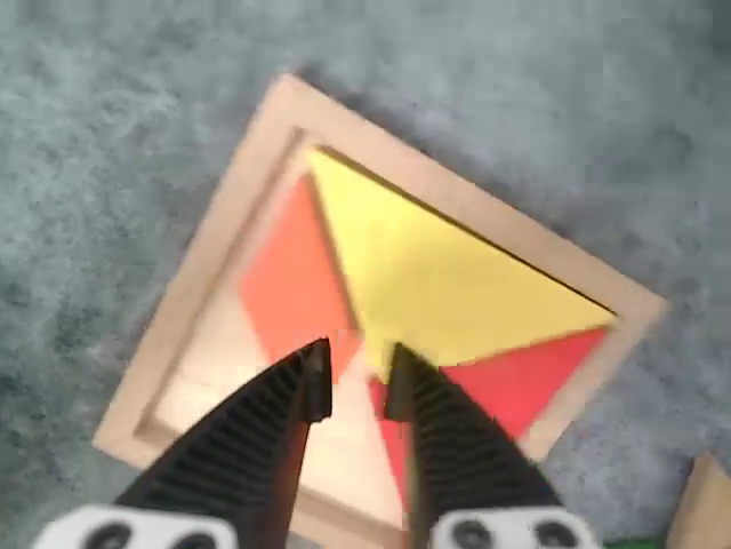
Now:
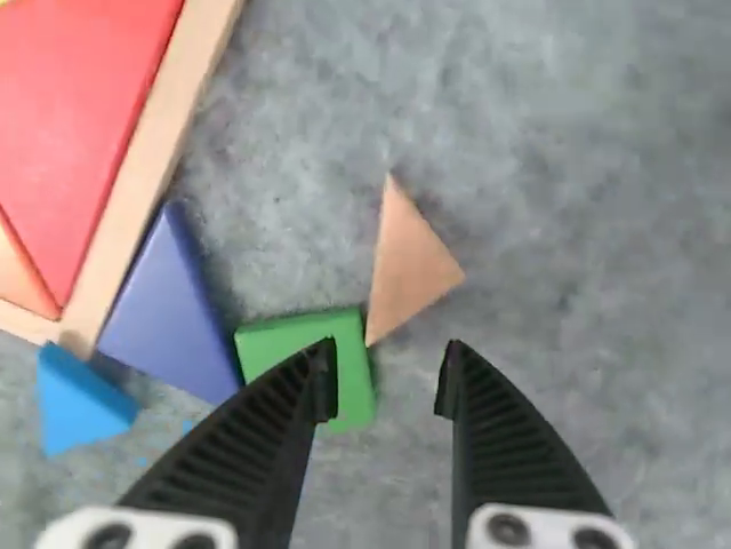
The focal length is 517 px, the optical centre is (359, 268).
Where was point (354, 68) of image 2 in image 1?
[692, 378]
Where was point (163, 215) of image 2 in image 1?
hidden
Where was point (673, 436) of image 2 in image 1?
out of view
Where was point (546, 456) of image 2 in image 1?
on the gripper
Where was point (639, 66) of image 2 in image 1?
out of view
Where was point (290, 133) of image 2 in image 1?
[632, 420]
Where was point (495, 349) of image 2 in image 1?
out of view
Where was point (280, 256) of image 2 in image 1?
[602, 505]
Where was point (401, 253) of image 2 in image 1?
[713, 512]
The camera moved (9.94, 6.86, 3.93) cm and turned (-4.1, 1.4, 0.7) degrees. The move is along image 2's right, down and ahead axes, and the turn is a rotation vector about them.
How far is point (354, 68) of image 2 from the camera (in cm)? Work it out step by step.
Match in image 1: (692, 378)
Lens distortion: small
Corrected for the turn = (692, 378) rotated by (4.1, -1.4, -0.7) degrees = (672, 335)
Shift in x = 672 - 354 = 318 px
Pixels from centre = 672 - 359 = 313 px
Depth = (focal length * move right - pixels from centre * move ahead) / shift = (517 * 9.94 - 313 * 3.93) / 318 = (5138.98 - 1230.09) / 318 = 3908.89 / 318 = 12.3 cm
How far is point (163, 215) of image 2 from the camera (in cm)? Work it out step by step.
Match in image 1: hidden, so can't triangulate
Estimated depth ≈ 13.0 cm
